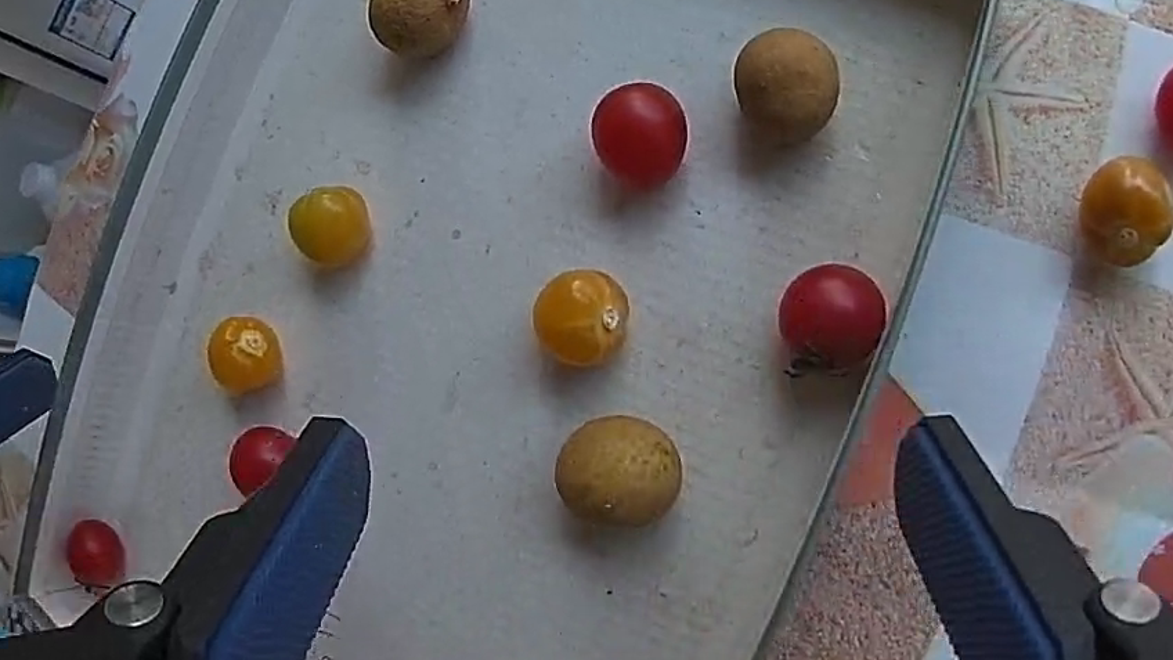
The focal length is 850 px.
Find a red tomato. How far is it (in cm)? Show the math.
Position in the image: (638, 130)
Edge pixels: (604, 96), (676, 169)
Size in pixels = sqrt((676 - 604)^2 + (169 - 96)^2) = 103 px
Actual size: about 2.4 cm
Depth = focal length * actual size / size in pixels = 850 * 2.4 / 103 = 19.8 cm
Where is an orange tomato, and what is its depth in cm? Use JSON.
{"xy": [1130, 198], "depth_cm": 16.0}
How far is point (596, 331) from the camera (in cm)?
18.7
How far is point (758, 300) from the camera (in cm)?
19.5
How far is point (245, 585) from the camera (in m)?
0.079
